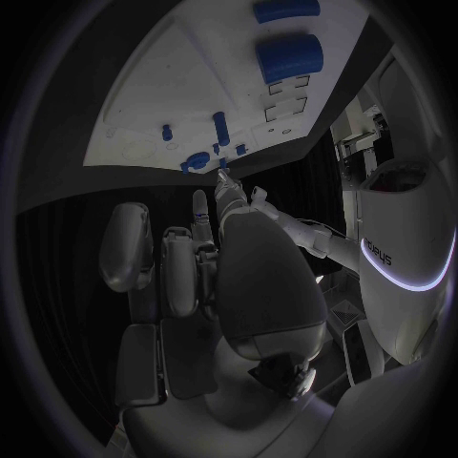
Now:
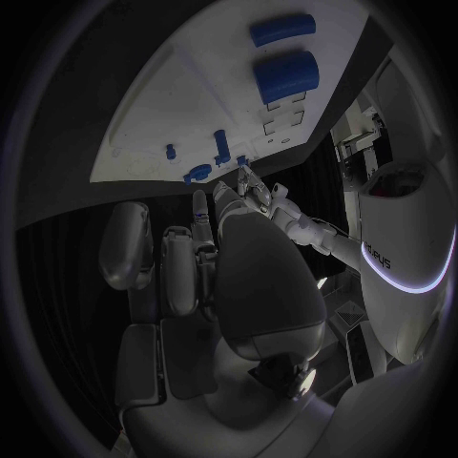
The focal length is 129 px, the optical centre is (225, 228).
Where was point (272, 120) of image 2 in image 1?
[274, 105]
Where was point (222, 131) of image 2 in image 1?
[222, 113]
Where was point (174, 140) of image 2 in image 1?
[171, 120]
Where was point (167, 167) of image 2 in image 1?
[164, 153]
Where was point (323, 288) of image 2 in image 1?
[321, 287]
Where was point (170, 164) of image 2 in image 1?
[167, 149]
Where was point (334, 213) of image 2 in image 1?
[332, 211]
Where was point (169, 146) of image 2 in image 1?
[165, 127]
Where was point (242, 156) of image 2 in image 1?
[242, 146]
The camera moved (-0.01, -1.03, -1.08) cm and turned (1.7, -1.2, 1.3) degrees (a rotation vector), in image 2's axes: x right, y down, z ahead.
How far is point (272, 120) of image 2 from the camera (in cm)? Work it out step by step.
In image 1: (274, 105)
Lens distortion: too large to triangulate
Depth by eye ≈ 16.2 cm
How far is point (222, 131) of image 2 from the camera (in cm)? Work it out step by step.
In image 1: (222, 113)
Lens distortion: too large to triangulate
Depth by eye ≈ 16.7 cm
